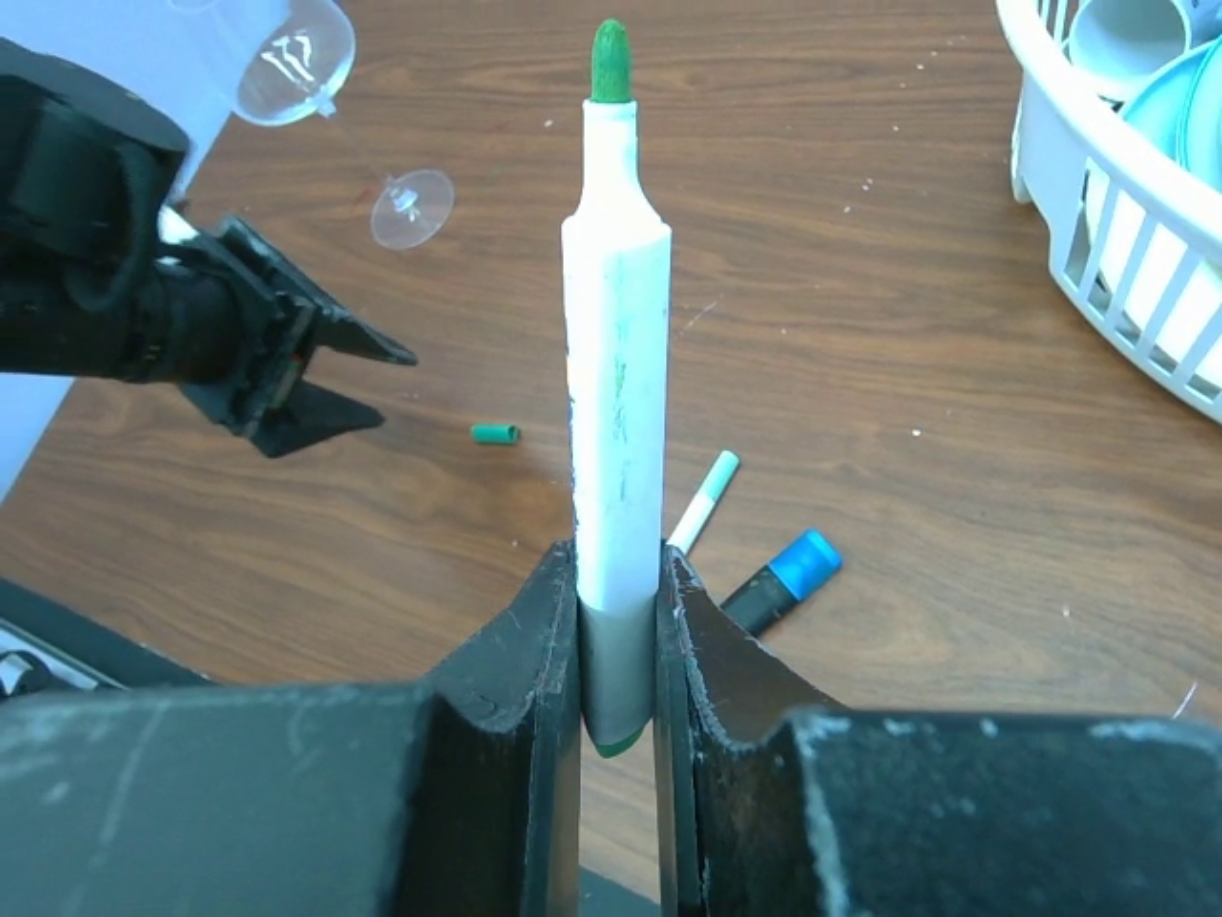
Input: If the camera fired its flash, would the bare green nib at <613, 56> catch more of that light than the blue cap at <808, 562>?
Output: Yes
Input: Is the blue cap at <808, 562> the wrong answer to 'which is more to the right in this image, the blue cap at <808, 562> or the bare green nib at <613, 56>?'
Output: No
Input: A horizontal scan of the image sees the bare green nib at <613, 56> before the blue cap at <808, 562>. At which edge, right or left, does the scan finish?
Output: Right
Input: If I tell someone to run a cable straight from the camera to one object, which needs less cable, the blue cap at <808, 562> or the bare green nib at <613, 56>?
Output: The bare green nib
